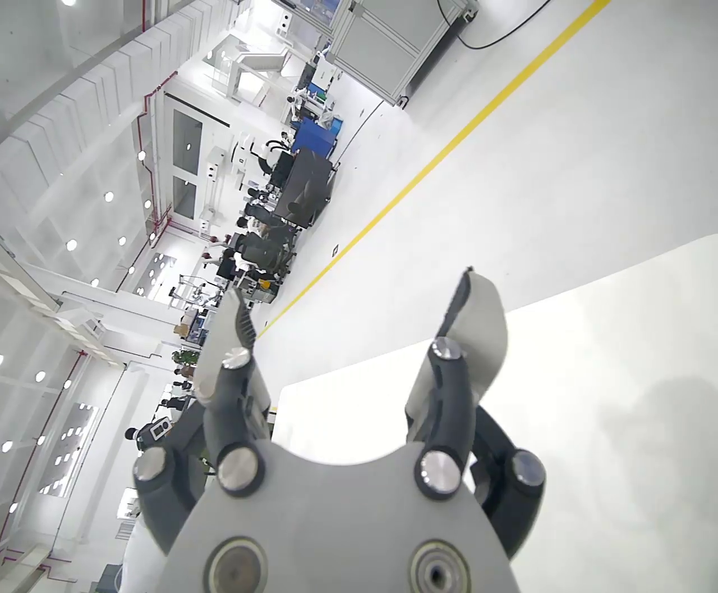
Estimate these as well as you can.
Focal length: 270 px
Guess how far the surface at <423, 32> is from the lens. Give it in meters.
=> That's 2.21 metres.
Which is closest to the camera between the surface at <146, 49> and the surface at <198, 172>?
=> It's the surface at <146, 49>.
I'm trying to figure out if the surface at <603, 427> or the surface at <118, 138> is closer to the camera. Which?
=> The surface at <603, 427> is in front.
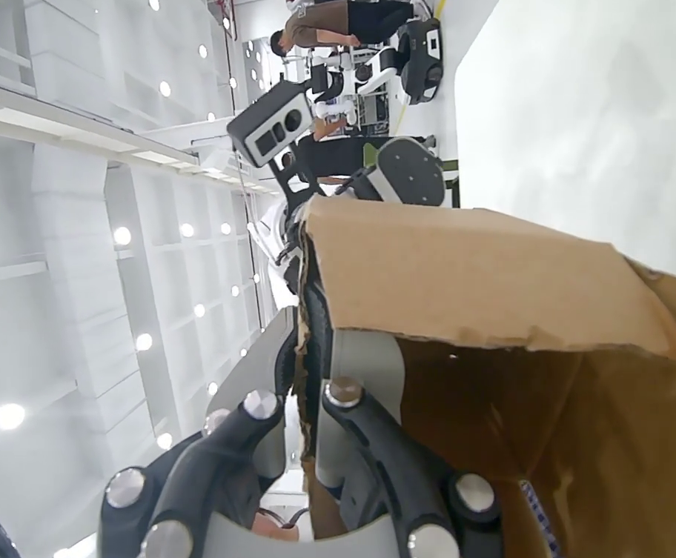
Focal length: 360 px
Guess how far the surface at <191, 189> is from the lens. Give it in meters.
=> That's 5.76 metres.
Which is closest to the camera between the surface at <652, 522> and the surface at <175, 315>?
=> It's the surface at <652, 522>.
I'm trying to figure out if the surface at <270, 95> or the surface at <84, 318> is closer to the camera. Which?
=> The surface at <270, 95> is in front.
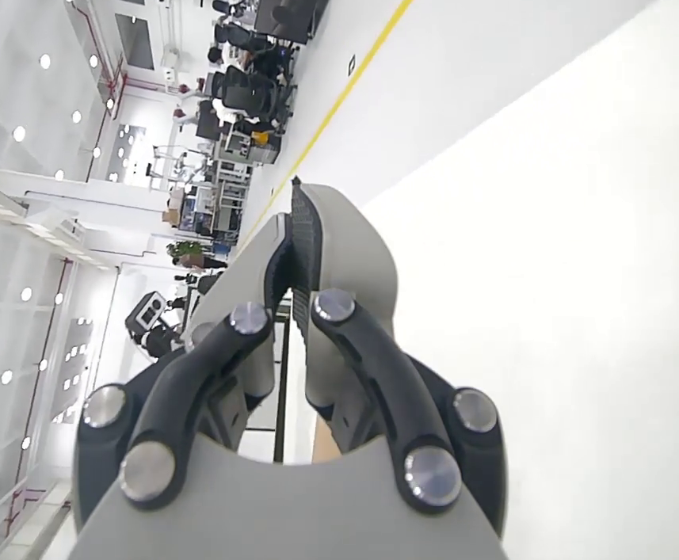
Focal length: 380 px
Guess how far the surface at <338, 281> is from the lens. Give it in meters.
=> That's 0.09 metres.
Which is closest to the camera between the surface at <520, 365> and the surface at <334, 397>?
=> It's the surface at <334, 397>.
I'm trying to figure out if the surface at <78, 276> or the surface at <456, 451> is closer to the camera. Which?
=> The surface at <456, 451> is in front.
